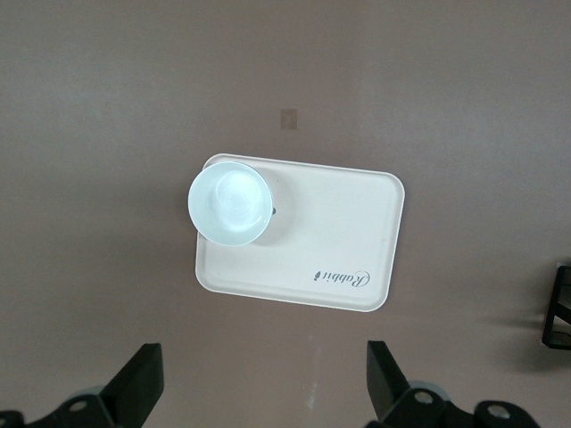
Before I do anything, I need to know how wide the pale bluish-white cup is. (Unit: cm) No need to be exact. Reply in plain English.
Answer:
12 cm, roughly.
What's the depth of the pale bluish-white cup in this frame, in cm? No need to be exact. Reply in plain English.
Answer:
Estimated at 53 cm.
